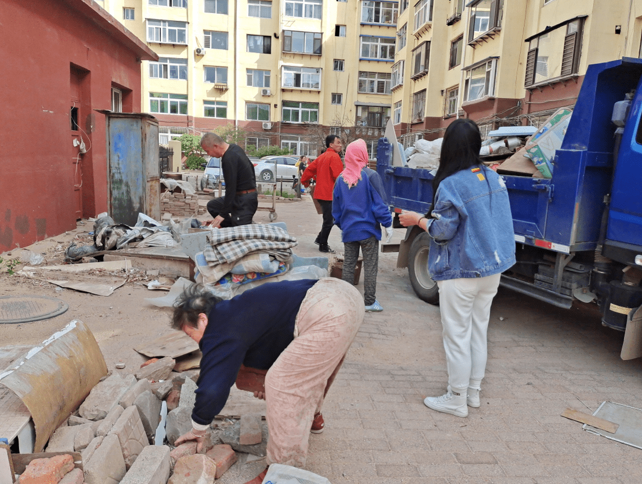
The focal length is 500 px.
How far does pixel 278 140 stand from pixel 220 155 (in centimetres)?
3182

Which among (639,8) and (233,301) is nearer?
(233,301)

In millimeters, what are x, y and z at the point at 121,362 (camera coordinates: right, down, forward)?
(-1608, 971, 4100)

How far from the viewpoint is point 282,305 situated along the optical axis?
2.57 metres

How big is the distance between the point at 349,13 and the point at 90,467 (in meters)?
39.4

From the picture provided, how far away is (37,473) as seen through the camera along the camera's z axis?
2224 millimetres

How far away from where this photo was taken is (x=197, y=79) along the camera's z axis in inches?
1415

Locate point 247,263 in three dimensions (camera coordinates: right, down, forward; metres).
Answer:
(-0.82, 0.24, 5.66)

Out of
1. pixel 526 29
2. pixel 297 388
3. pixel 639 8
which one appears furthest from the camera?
pixel 526 29

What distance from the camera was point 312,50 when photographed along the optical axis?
36.9m

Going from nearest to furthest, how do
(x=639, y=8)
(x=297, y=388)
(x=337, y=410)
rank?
(x=297, y=388) < (x=337, y=410) < (x=639, y=8)

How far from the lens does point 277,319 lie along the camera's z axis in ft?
8.41

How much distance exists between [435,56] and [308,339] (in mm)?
28103

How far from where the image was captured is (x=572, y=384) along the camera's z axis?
4.11 meters

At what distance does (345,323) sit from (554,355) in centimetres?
319

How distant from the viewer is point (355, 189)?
18.9 ft

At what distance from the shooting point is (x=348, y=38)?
37.5m

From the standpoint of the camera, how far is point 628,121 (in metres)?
4.12

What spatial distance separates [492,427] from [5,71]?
7.50 m

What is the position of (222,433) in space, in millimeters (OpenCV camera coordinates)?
(-586, 1138, 3004)

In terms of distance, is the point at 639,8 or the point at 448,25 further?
the point at 448,25

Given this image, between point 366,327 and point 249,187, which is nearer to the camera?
point 366,327

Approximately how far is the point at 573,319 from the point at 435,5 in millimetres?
25749
